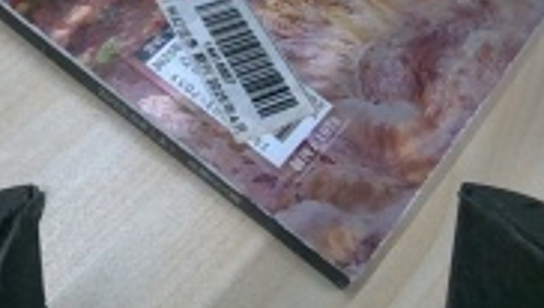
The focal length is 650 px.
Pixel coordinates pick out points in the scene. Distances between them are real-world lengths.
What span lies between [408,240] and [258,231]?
0.031 metres

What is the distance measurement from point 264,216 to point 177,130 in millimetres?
25

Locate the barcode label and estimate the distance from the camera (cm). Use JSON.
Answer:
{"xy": [243, 67], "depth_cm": 14.1}

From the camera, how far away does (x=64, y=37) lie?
0.442 feet

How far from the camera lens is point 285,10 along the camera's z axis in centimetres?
15.2

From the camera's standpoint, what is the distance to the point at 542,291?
0.259ft

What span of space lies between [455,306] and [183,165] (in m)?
0.061

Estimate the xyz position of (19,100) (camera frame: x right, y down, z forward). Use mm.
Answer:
(-54, -11, 133)

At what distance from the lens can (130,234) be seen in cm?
12.4

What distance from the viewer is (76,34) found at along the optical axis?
0.445 feet

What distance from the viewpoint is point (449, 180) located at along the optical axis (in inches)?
5.75

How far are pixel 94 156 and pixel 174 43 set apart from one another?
3.0 cm

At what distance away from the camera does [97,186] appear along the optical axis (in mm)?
127

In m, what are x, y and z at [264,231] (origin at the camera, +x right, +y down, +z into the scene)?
(-0.002, 0.016, 0.130)

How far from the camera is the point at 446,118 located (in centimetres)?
14.7

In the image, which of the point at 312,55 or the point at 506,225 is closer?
the point at 506,225
